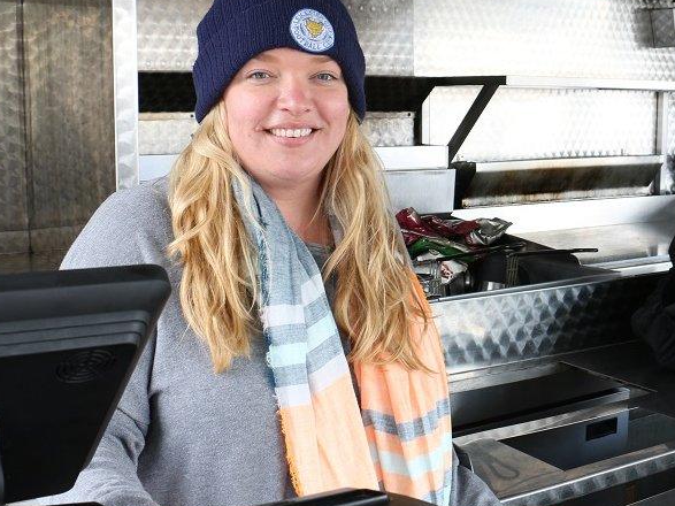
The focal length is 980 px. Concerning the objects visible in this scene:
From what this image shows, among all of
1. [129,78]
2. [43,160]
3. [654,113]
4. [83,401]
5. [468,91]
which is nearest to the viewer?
[83,401]

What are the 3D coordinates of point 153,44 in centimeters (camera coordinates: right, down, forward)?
(-61, -69, 331)

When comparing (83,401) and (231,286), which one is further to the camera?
(231,286)

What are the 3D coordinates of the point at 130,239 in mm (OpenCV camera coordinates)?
(-301, -19, 1451)

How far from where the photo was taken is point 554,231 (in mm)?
4339

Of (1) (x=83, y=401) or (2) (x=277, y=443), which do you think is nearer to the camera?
(1) (x=83, y=401)

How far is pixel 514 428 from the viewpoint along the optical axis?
7.37ft

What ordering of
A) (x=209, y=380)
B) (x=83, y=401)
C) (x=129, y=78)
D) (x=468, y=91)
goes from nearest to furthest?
1. (x=83, y=401)
2. (x=209, y=380)
3. (x=129, y=78)
4. (x=468, y=91)

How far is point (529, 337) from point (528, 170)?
1753 millimetres

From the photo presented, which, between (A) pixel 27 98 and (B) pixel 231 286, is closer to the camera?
(B) pixel 231 286

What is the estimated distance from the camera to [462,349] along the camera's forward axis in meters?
2.56

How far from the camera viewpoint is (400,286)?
1.65 meters

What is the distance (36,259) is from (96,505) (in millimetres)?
2667

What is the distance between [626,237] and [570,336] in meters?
1.58

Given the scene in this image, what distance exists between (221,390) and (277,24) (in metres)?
0.54

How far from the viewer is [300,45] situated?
148 centimetres

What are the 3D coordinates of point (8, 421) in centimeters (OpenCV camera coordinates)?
(-20, 10, 60)

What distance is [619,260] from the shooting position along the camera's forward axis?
12.0 ft

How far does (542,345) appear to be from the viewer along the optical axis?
2733 millimetres

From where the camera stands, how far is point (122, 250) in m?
1.44

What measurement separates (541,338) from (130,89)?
1284 millimetres

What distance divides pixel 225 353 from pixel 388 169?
2.16m

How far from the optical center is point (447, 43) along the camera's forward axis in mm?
4056
